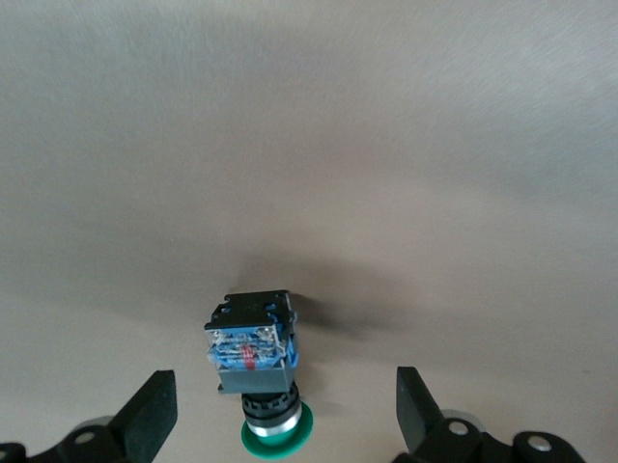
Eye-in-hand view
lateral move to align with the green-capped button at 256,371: Left 0.015 m
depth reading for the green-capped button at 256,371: 0.172 m
